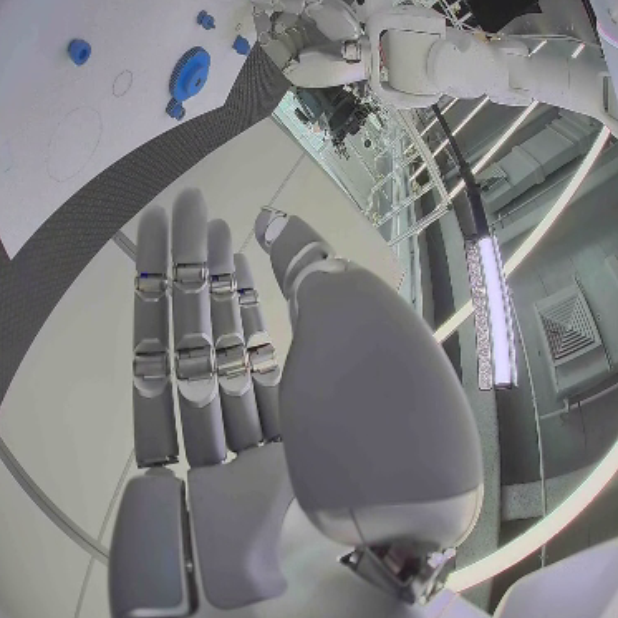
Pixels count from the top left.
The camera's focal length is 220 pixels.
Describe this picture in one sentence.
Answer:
A grey robot hand is held open in front of the camera, with blue plastic parts on a white surface at the upper left, another robot hand and arm at the top, and lights and ducts on the ceiling to the right.
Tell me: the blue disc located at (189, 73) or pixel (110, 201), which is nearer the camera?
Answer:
blue disc located at (189, 73)
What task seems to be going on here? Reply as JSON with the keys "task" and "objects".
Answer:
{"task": "probably handling or assembling gears", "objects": ["blue plastic gears"]}
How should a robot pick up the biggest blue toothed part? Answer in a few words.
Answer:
Grip it gently by its rim.
